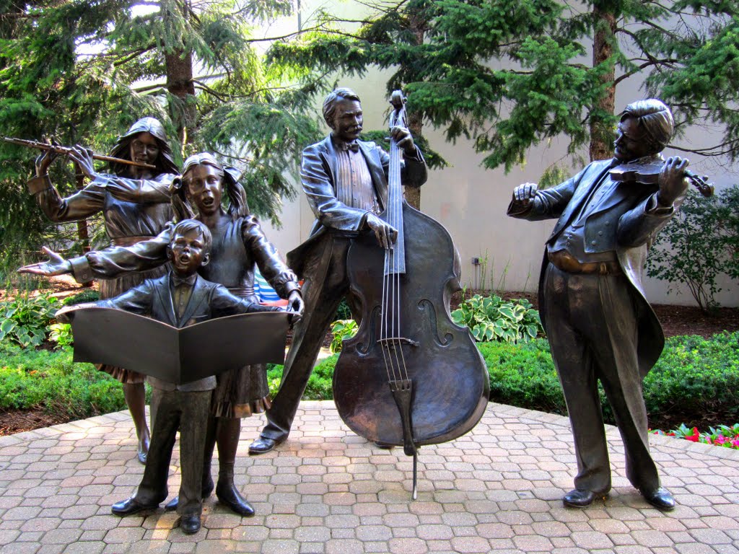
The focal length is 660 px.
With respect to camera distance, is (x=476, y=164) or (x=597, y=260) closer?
(x=597, y=260)

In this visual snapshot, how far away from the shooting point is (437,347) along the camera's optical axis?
11.5ft

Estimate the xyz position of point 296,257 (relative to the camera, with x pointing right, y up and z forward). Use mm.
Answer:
(-501, 131, 4496)

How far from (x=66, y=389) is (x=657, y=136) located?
200 inches

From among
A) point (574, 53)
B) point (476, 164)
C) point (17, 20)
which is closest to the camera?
point (574, 53)

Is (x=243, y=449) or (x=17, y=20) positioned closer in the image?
(x=243, y=449)

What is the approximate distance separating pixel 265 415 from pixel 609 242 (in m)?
2.80

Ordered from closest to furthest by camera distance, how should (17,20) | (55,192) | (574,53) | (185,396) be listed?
(185,396) < (55,192) < (574,53) < (17,20)

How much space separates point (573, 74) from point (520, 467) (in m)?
5.08

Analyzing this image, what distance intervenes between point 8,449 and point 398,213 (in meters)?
3.15

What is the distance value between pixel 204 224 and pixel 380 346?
1148 millimetres

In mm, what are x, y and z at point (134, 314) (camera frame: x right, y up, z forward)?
(-1052, -167, 2945)

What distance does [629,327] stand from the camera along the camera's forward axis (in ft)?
11.5

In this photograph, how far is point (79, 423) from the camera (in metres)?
5.12

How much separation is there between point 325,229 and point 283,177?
5542mm

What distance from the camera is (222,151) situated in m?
9.94

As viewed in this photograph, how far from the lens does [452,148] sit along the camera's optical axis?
11812 mm

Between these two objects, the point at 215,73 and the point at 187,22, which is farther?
the point at 215,73

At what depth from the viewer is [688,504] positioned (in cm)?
367

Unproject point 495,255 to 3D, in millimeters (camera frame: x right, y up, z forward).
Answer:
(2261, 382, 11805)

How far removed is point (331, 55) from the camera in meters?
9.86

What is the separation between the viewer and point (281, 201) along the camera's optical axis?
12.0m

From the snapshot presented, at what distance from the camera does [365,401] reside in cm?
358
